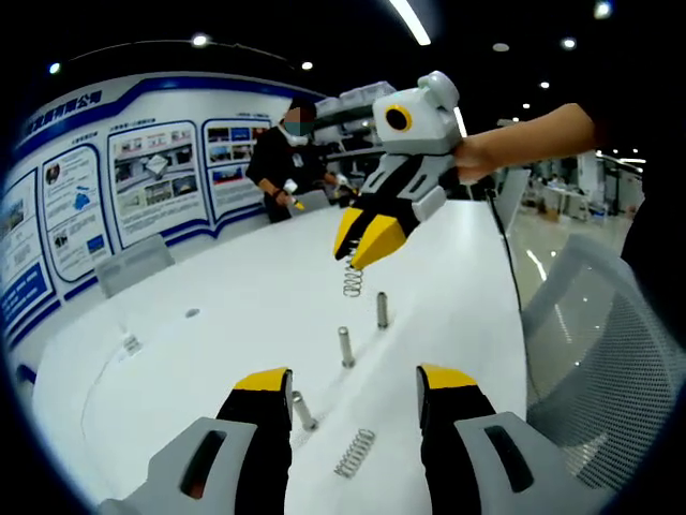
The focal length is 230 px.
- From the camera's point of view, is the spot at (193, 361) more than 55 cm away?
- No.
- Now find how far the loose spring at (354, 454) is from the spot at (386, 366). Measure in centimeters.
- 12.4 cm.
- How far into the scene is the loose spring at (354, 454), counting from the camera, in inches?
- 5.9 in.
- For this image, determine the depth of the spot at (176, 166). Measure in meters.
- 1.509 m.
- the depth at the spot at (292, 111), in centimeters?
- 123.3 cm.
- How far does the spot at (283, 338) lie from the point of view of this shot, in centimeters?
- 32.7 cm.
